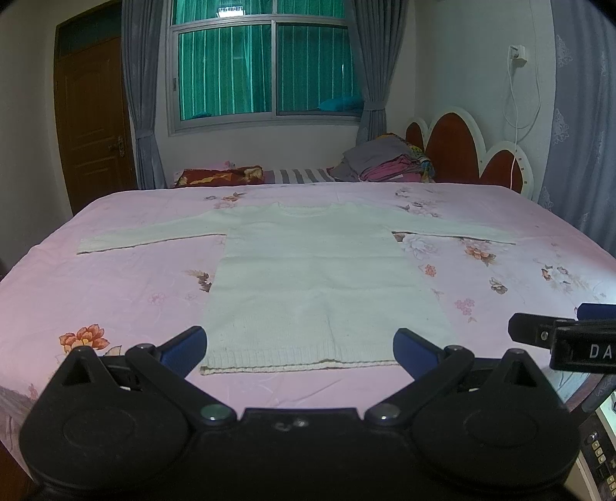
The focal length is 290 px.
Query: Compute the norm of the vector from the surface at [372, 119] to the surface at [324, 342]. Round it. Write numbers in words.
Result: two hundred eighteen centimetres
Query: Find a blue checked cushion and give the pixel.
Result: not in the image
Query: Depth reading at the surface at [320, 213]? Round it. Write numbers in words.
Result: seventy-three centimetres
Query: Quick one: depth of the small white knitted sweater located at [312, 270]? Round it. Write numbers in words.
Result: fifty centimetres
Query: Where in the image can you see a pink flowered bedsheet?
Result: [116, 285]
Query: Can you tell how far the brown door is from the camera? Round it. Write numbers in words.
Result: one hundred sixty-nine centimetres
